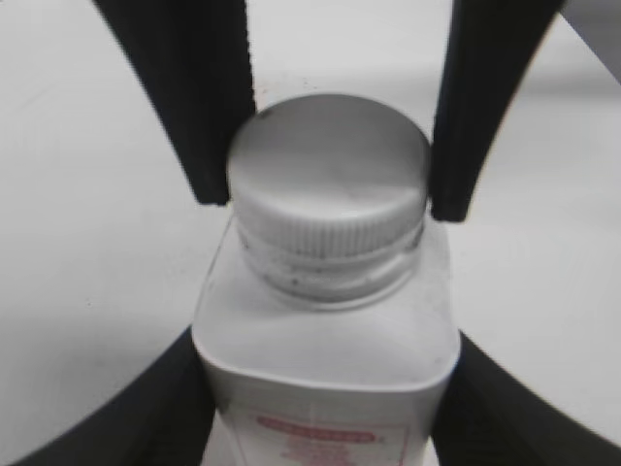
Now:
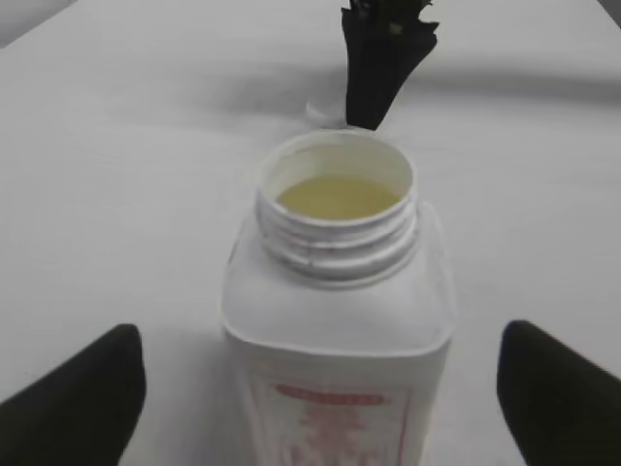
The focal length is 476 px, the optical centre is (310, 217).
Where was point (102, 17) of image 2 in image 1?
[11, 18]
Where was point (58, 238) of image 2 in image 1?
out of view
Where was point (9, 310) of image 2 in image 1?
out of view
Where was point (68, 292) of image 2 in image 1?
out of view
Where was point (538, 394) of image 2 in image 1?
on the gripper
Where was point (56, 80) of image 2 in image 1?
out of view
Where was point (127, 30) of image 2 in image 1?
[39, 29]
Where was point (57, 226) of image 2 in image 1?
out of view
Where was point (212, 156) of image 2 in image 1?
[133, 158]
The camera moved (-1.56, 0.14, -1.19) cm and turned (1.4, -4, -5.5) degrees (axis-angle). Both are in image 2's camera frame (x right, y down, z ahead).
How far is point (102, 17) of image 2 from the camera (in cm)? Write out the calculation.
Match in image 1: (11, 18)
Lens distortion: small
Corrected for the turn = (11, 18) rotated by (-1.4, 4, 5.5) degrees = (77, 14)
Disparity in x = 77 - 102 = -25 px
Pixels from centre = 77 - 310 = -233 px
Depth = (focal length * move right - pixels from centre * move ahead) / disparity = (476 * (-1.56) - (-233) * (-1.19)) / (-25) = (-742.56 - 277.27) / (-25) = -1019.83 / (-25) = 40.8 cm
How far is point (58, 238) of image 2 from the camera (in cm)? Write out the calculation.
Match in image 1: out of view, so can't triangulate
Depth ~ 21.5 cm
